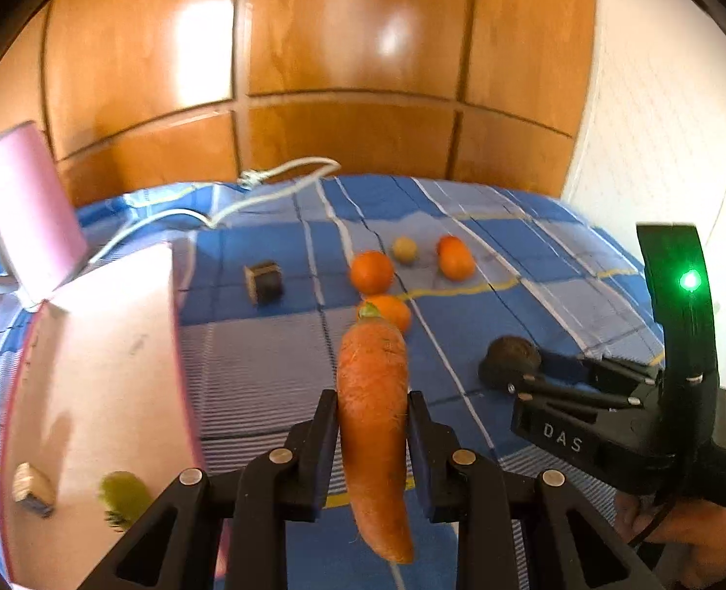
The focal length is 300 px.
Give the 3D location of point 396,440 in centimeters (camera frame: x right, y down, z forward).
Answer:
(1.2, 5.1, 9.6)

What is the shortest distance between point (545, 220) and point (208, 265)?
0.532 m

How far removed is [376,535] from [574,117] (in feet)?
2.829

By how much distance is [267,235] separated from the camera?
31.9cm

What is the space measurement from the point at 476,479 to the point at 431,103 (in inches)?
22.24

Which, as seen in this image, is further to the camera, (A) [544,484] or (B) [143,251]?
(B) [143,251]

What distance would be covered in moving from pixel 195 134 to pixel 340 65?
254mm

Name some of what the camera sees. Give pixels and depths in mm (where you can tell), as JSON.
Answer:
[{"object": "green fruit", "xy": [124, 497]}, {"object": "pink-rimmed white tray", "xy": [99, 394]}, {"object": "small block", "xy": [31, 488]}, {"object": "orange carrot", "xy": [373, 419], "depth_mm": 96}]

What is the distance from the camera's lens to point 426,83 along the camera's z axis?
1.396 feet

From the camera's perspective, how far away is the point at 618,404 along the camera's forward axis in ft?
0.305

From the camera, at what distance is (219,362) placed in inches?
7.68

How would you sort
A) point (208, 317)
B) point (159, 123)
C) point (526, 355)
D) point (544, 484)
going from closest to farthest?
point (544, 484), point (526, 355), point (208, 317), point (159, 123)

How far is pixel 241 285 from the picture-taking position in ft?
0.871

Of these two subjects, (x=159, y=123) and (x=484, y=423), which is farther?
(x=159, y=123)

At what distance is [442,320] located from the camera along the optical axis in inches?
9.64

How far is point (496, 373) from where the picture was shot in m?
0.172

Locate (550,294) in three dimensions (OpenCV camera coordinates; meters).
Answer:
(0.209, -0.005, 0.289)

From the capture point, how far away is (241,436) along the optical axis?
15.2cm
